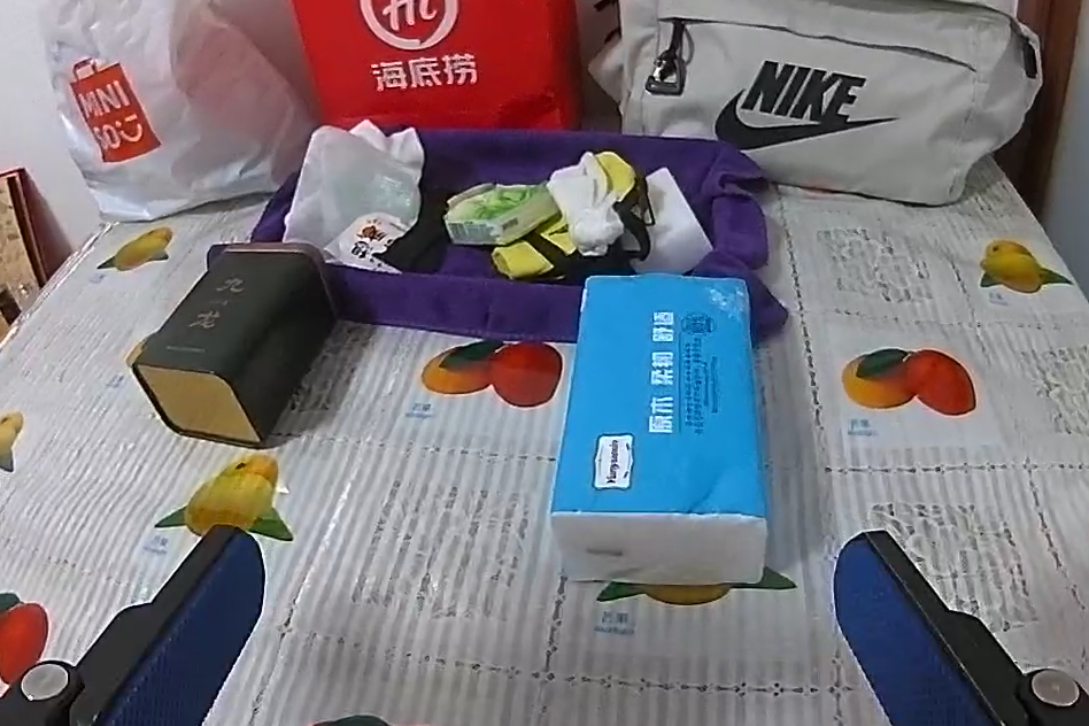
How broad is the blue tissue pack?
[A] 8.7cm
[B] 4.4cm
[C] 2.2cm
[D] 1.1cm
[A]
Depth of the blue tissue pack from the viewer?
[A] 59.4cm
[B] 15.6cm
[C] 30.4cm
[D] 115.8cm
[C]
